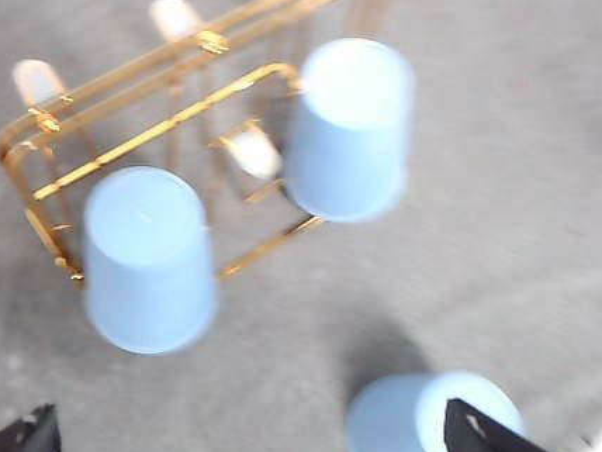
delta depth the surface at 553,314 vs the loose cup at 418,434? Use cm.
18.5 centimetres
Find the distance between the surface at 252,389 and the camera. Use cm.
43.8 centimetres
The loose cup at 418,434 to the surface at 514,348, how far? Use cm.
19.8 centimetres
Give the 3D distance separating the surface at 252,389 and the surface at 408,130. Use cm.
24.8 centimetres
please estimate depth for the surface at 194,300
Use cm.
36.0 centimetres
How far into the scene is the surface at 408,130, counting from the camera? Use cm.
53.8 centimetres
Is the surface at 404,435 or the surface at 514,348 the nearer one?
the surface at 404,435
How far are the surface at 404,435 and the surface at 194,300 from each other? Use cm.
13.5 centimetres
